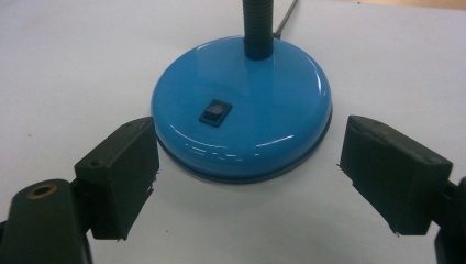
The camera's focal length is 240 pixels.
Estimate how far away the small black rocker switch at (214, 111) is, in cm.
16.4
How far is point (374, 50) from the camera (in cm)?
23.0
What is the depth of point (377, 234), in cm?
13.3
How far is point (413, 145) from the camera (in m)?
0.073
